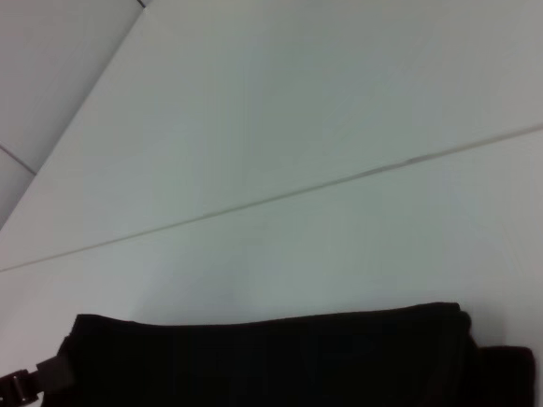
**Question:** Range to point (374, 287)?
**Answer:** Roughly 30.4 centimeters

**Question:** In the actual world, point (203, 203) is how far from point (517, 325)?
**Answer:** Roughly 28.5 centimeters

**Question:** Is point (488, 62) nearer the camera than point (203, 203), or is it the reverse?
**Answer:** Point (488, 62)

